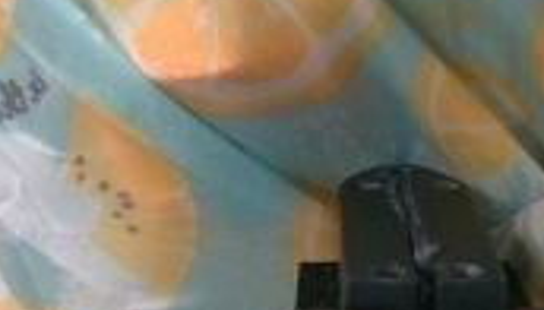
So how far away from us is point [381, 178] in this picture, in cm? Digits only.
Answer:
11.0
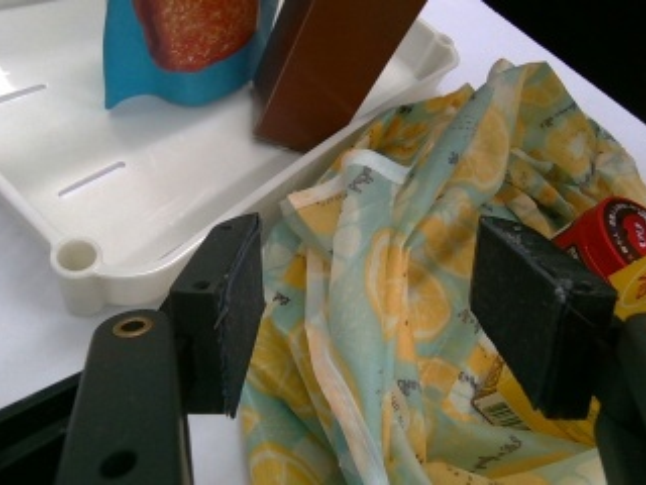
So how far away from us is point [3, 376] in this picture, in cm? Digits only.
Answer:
16.1
